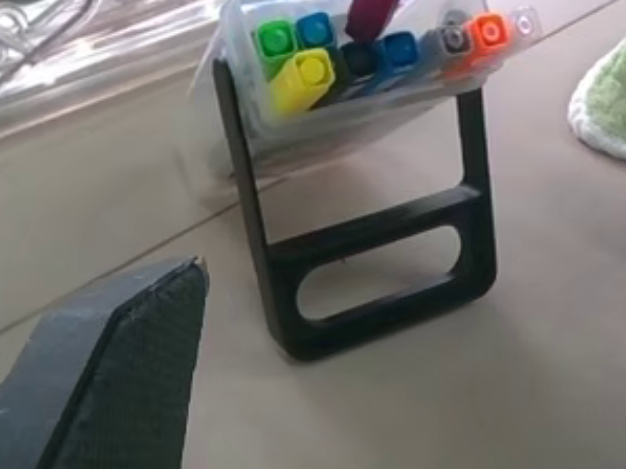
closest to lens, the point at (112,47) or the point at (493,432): The point at (493,432)
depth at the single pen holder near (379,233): 258 mm
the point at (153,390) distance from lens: 83 mm
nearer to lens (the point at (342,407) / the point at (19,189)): The point at (342,407)
